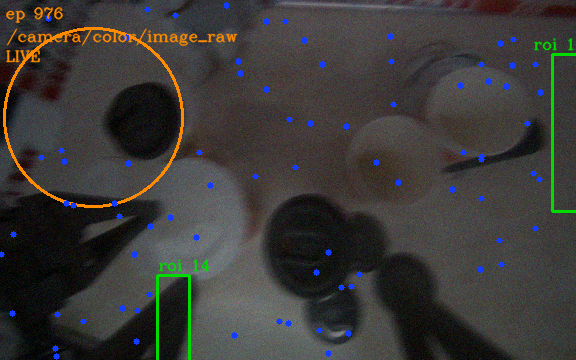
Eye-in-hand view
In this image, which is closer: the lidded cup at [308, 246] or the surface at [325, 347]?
The lidded cup at [308, 246].
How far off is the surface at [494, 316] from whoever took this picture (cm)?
31 centimeters.
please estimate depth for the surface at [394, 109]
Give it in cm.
38 centimeters.
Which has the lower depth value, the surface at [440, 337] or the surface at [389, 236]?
The surface at [440, 337].
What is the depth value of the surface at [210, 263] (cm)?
21 centimeters.
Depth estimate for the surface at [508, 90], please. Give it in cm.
20 centimeters.
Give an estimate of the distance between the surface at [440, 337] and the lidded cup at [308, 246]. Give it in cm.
12 centimeters.
